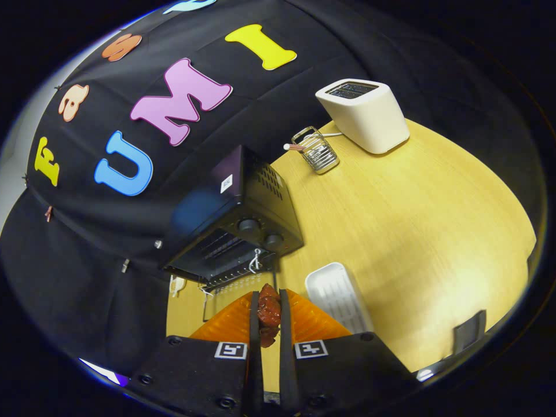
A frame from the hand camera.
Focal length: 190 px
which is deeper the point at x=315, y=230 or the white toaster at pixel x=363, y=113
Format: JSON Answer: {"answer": "point at x=315, y=230"}
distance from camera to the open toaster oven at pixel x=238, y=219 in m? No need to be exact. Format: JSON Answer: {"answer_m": 0.29}
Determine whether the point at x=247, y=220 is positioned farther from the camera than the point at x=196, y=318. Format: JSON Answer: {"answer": false}
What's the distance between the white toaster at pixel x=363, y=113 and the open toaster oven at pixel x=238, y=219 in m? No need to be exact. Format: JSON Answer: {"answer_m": 0.31}
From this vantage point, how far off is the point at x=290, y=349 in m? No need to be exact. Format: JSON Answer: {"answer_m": 0.06}
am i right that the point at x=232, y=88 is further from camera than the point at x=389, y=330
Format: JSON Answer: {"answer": true}
